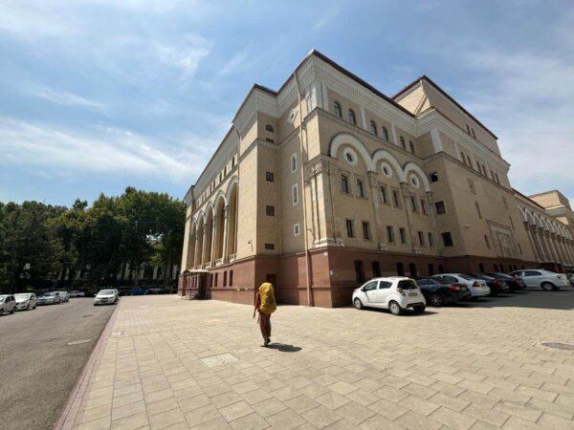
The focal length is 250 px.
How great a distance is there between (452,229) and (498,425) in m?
25.2

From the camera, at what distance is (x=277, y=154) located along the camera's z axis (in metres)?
23.7

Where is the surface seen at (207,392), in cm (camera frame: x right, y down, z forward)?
(-136, 303, 426)

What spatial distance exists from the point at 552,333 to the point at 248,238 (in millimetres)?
17921

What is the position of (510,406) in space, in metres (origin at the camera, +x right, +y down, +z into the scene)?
(3.05, 2.62, 3.41)

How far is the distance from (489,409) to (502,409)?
0.16 meters

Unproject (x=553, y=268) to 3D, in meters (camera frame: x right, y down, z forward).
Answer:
(40.02, 8.12, 37.47)

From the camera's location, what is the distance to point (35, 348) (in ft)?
27.0

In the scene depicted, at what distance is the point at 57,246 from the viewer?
42.6m

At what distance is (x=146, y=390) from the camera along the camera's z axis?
447 centimetres

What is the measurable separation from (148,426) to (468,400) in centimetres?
447

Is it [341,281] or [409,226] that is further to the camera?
[409,226]

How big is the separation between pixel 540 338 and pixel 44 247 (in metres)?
57.3

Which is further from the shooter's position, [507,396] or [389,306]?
[389,306]

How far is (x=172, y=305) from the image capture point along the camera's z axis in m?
22.6

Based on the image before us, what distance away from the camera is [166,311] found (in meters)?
17.1

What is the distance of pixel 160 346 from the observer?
7605mm

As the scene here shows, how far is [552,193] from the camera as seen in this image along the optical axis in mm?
58156

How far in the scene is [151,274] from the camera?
74688 mm

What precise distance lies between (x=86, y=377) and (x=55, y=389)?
483 millimetres

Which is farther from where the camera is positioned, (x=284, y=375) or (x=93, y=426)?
(x=284, y=375)

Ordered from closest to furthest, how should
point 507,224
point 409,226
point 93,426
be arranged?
1. point 93,426
2. point 409,226
3. point 507,224

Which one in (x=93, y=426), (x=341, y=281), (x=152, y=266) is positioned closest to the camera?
(x=93, y=426)
